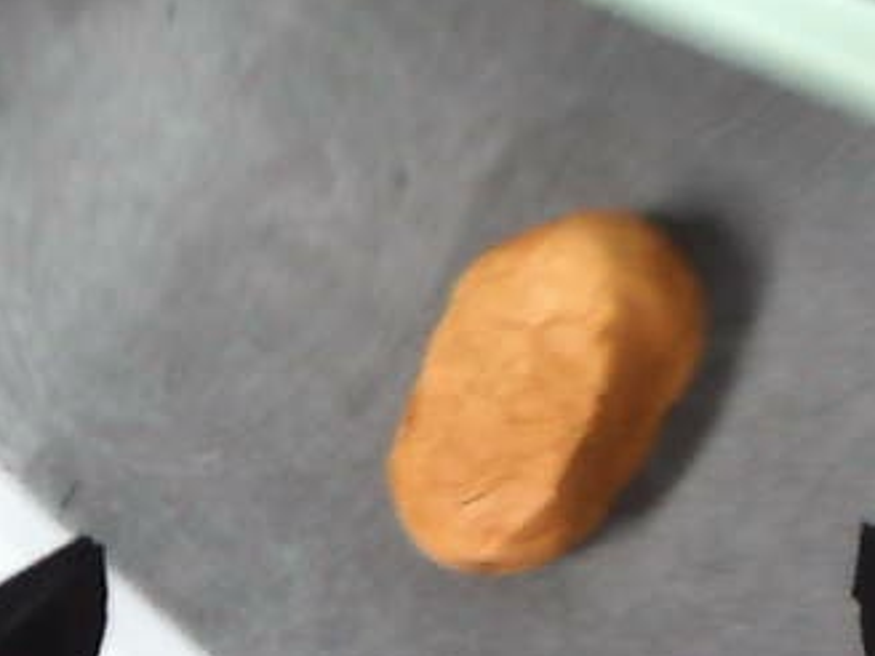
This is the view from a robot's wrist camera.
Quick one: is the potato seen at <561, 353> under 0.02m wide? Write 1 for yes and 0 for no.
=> 0
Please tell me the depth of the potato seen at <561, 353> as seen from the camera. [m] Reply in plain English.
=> The distance between the lens and the potato seen at <561, 353> is 0.260m.
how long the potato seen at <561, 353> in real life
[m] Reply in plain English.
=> In real life, the potato seen at <561, 353> is about 0.089m long.
